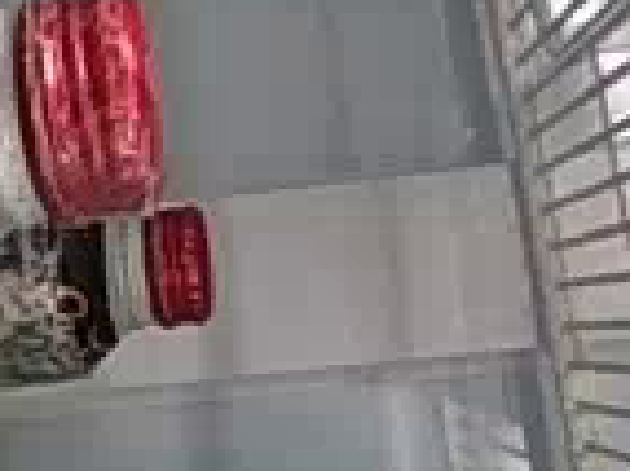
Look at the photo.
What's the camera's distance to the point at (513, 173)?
0.453 m
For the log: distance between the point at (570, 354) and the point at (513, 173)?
0.082 m
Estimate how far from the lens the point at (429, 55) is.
0.475 m
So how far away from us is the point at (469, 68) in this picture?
0.476 m
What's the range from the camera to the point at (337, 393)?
0.456 m
